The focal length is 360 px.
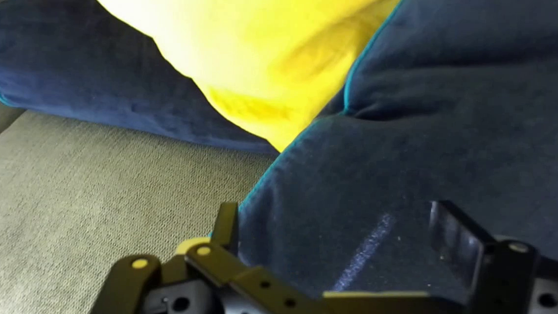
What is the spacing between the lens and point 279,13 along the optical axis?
10.00 inches

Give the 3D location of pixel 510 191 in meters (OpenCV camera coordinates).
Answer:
(0.117, 0.018, 0.185)

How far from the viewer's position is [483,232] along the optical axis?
13.0 cm

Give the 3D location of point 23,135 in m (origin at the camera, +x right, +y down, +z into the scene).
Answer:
(-0.346, -0.029, 0.479)

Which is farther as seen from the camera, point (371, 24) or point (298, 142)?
point (371, 24)

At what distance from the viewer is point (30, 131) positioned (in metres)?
0.481

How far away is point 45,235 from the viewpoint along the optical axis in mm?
396

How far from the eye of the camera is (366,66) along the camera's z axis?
220mm

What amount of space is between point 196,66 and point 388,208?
8.13 inches

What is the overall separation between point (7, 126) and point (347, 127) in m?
0.548

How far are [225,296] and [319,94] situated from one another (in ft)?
0.696

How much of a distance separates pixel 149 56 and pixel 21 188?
233 millimetres

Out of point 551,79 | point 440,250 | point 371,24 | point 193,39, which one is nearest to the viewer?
point 440,250

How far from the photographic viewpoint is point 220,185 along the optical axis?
0.415 meters

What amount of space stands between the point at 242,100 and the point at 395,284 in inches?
7.74

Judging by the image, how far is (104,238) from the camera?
15.18 inches

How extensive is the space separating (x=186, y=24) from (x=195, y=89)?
0.345ft

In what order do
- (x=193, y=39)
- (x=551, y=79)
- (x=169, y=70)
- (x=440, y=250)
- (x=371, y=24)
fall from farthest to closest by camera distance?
(x=169, y=70) → (x=193, y=39) → (x=371, y=24) → (x=551, y=79) → (x=440, y=250)

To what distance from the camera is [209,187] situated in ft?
1.354

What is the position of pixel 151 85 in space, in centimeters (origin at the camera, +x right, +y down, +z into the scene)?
(-13.9, -7.8, 39.2)

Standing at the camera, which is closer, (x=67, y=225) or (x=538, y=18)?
(x=538, y=18)

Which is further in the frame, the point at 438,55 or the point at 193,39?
the point at 193,39

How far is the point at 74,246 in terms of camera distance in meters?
0.385
